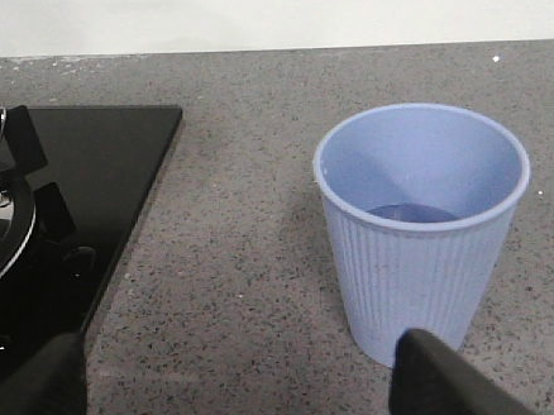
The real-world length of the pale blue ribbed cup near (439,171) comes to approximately 11.2 cm.
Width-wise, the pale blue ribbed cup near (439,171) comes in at 7.1 cm.
